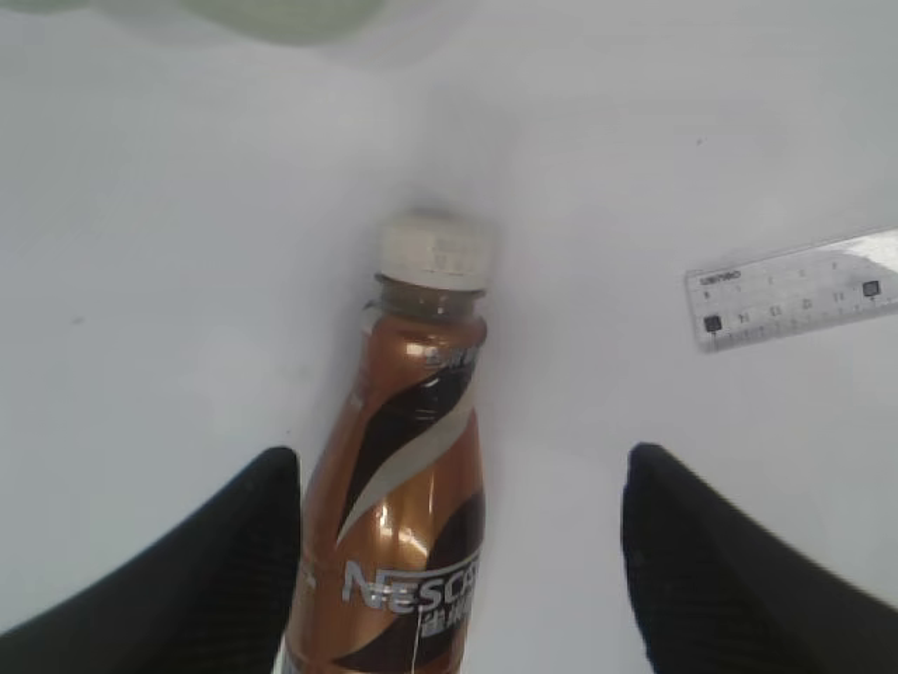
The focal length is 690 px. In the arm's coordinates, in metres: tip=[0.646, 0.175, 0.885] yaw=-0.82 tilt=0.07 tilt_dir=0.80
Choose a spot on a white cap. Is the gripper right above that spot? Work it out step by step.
White cap: at (431, 249)
Going straight down, the gripper lands at: (461, 345)
Error right in the picture ≈ -0.007 m
Error up in the picture ≈ 0.027 m
Picture right, in the arm's axes = (cos(yaw), sin(yaw)) = (cos(-0.82), sin(-0.82)) = (0.682, -0.731)
Picture up, in the arm's axes = (-sin(yaw), cos(yaw)) = (0.731, 0.682)
Move = error right · picture right + error up · picture up = -0.007 · (0.682, -0.731) + 0.027 · (0.731, 0.682) = (0.015, 0.024) m
Target = tip + move = (0.646, 0.175) + (0.015, 0.024) = (0.661, 0.199) m
Length of the move = √(0.015² + 0.024²) = 0.028 m
Lined up (within 0.02 m)? 0.028 ≥ 0.02, so no
